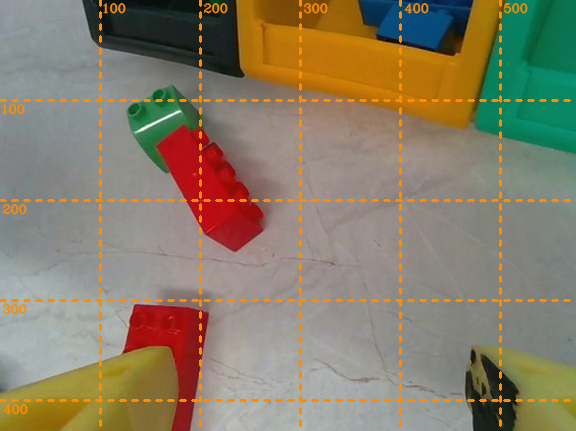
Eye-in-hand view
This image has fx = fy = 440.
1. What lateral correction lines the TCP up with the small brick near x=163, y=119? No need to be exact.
left 85 mm
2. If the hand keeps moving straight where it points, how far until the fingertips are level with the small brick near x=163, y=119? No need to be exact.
168 mm
